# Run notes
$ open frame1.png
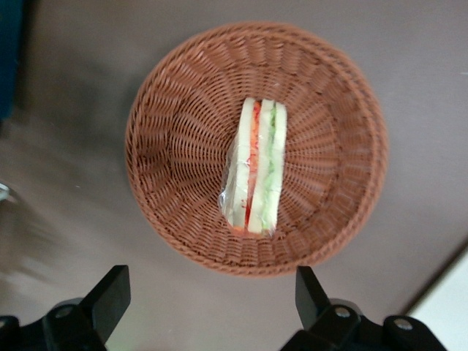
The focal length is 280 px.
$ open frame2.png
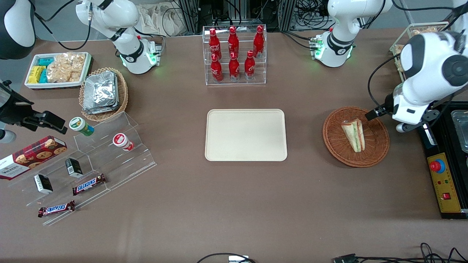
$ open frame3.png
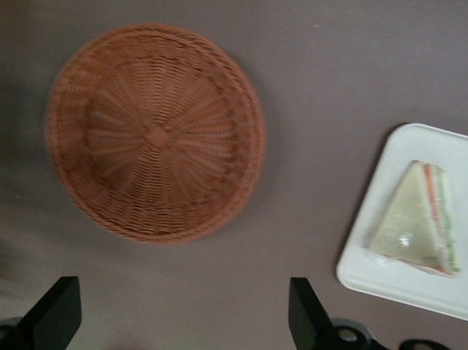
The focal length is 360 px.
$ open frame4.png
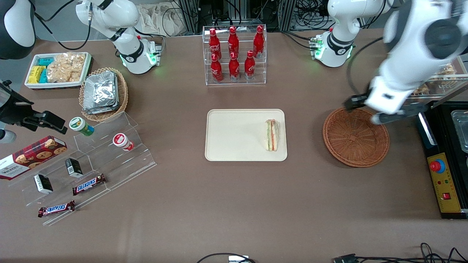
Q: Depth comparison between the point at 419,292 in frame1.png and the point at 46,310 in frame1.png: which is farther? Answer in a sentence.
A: Comparing how far the point at 419,292 in frame1.png and the point at 46,310 in frame1.png are from the camera, the farther is the point at 46,310 in frame1.png.
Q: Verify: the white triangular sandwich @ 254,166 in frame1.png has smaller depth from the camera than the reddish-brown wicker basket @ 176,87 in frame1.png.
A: yes
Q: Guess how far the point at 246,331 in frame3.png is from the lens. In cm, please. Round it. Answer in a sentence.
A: Looking through the camera, the point at 246,331 in frame3.png is about 60 cm away.
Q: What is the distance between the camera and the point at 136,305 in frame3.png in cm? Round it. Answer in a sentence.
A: The distance between the camera and the point at 136,305 in frame3.png comes out to 60 cm.
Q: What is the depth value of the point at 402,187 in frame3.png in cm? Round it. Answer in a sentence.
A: The z-distance from the camera to the point at 402,187 in frame3.png is 51 cm.
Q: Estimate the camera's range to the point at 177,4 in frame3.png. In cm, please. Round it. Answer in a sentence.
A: The estimated depth of the point at 177,4 in frame3.png from the camera is 46 cm.
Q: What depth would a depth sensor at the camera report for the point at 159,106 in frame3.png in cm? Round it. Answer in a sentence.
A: In camera coordinates, the point at 159,106 in frame3.png has a depth of 49 cm.
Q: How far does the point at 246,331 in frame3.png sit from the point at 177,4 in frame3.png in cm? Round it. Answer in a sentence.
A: In the real scene, the point at 177,4 in frame3.png and the point at 246,331 in frame3.png are separated by 51 cm, point to point.
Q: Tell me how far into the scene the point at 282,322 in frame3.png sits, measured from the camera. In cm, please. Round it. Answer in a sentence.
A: The point at 282,322 in frame3.png sits 59 cm from the camera.
